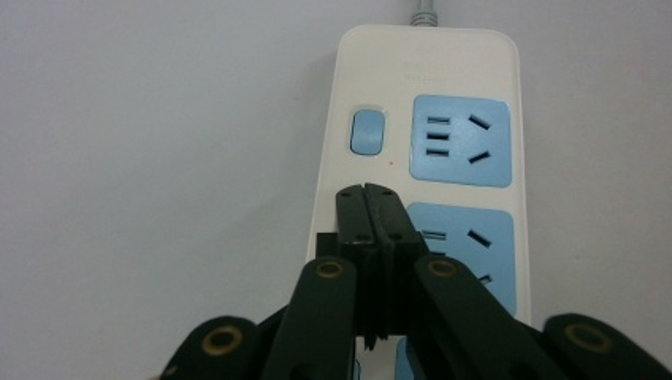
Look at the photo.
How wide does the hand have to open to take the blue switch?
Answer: ~11 millimeters
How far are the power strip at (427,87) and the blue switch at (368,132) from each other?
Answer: ~28 millimeters
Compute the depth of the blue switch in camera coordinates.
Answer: ~125 millimeters
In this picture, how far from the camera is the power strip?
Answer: ~129 millimeters
